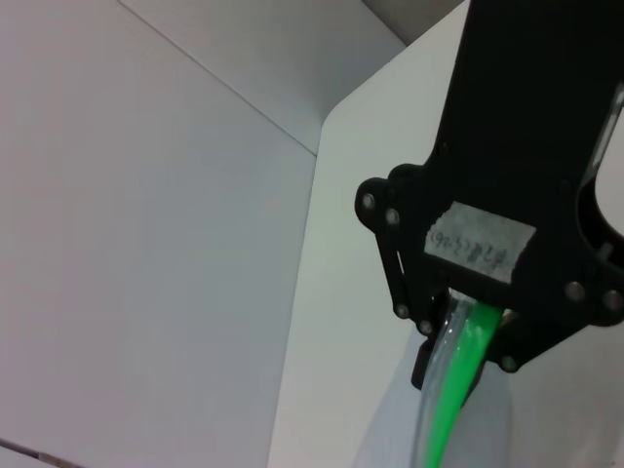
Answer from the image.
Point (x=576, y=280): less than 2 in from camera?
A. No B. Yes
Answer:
A
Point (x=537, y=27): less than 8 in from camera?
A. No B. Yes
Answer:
B
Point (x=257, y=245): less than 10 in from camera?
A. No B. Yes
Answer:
A
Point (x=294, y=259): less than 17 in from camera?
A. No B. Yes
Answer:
A
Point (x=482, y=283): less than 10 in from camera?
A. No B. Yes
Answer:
B
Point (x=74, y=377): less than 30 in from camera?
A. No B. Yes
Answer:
B
